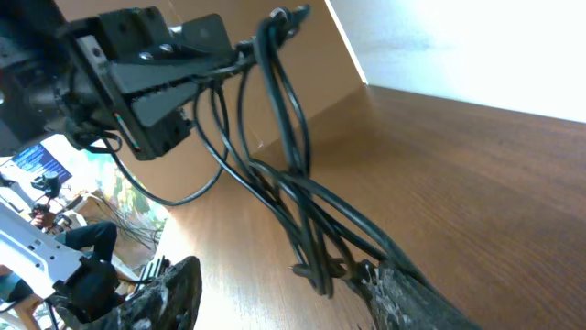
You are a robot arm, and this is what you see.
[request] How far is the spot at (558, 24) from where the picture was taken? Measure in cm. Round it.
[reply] 37 centimeters
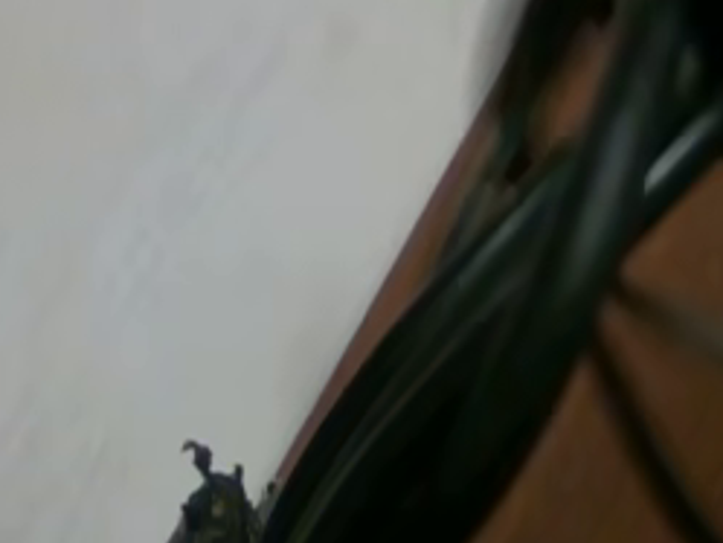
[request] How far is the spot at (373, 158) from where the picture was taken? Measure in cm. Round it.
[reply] 50 centimeters
